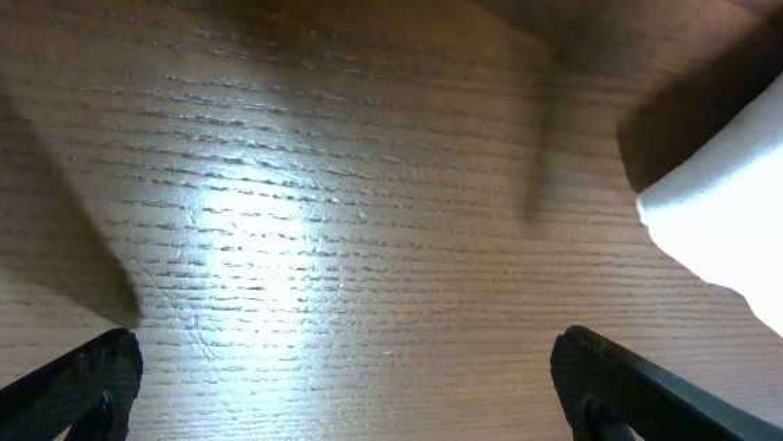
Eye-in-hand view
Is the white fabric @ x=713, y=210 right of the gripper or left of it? Going by the photo, right.
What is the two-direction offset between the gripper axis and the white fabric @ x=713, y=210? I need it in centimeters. You'd move 8.3 centimeters to the right and 2.5 centimeters up.
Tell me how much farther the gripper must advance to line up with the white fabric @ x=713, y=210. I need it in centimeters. 1.7 centimeters or so.
